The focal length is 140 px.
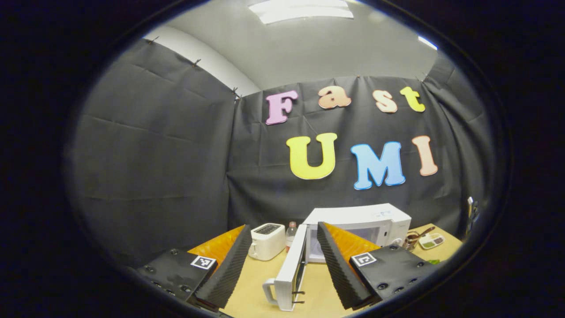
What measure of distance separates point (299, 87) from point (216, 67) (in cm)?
154.6

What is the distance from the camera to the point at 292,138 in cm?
101.0

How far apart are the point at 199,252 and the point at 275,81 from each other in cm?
309.4

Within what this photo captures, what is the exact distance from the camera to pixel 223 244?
0.091 meters

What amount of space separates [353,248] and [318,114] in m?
1.046

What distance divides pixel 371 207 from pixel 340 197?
0.245m

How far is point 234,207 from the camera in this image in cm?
102.2

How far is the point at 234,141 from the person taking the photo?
117.5 centimetres

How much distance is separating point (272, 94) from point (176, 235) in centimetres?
149.4

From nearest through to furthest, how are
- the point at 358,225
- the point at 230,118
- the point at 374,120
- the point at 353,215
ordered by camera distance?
the point at 358,225
the point at 353,215
the point at 374,120
the point at 230,118

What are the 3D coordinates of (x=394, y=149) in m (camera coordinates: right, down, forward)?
(0.752, -0.081, 0.721)

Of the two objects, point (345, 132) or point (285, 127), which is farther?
point (285, 127)

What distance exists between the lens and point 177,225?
59.3cm

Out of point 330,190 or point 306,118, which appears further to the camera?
point 306,118

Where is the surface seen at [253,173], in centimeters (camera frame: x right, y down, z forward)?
(-21.9, 10.8, 103.7)

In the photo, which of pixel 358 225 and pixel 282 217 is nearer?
pixel 358 225

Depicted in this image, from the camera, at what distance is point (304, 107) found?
104.5 cm

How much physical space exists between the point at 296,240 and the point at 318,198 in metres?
0.491

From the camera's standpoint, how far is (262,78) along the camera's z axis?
2.402 meters

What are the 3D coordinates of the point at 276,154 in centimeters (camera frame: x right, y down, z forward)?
(-4.2, -5.2, 101.9)

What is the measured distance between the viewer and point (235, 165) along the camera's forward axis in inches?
43.36

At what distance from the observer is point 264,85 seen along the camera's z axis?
263.8 centimetres

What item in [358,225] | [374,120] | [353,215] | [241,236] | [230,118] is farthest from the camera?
[230,118]
